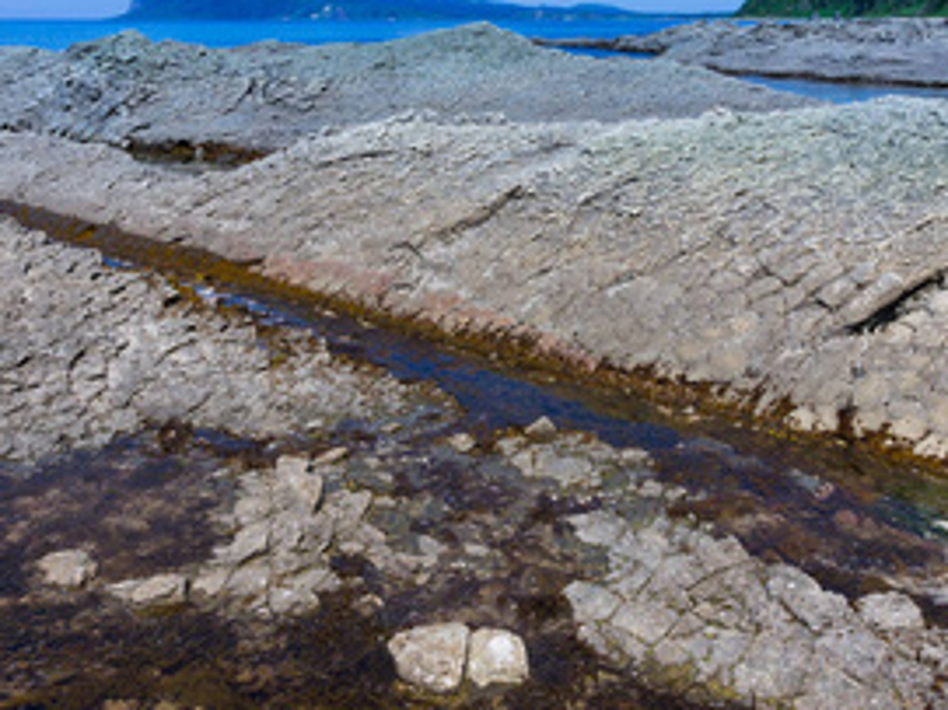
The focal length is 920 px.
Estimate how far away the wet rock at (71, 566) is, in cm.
610.4
